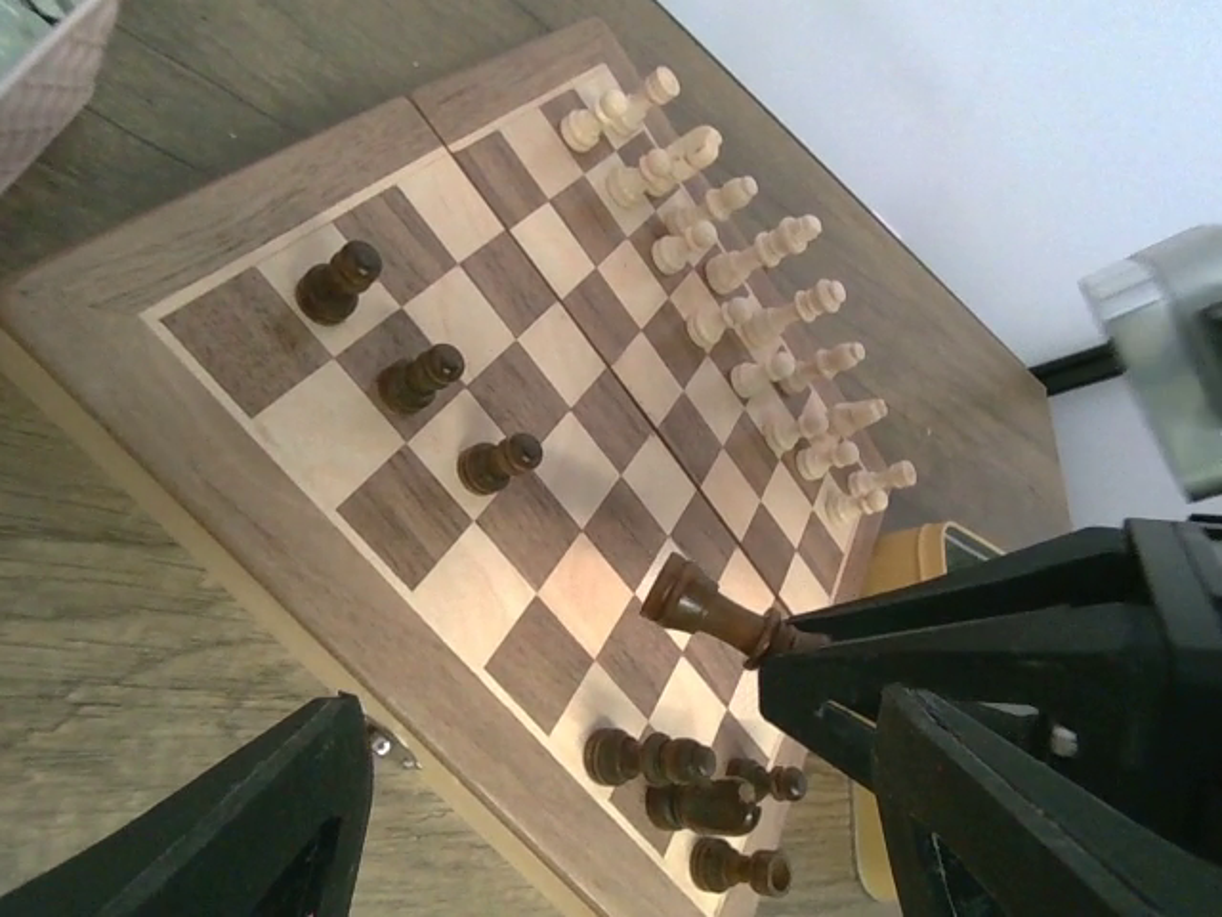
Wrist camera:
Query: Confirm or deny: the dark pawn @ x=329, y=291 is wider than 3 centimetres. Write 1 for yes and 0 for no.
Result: 0
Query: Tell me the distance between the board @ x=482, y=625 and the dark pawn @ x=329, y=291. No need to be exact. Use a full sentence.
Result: As the crow flies, the board @ x=482, y=625 to the dark pawn @ x=329, y=291 is 10 centimetres.
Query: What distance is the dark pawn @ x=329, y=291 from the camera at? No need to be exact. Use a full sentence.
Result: The picture puts the dark pawn @ x=329, y=291 at a depth of 20 centimetres.
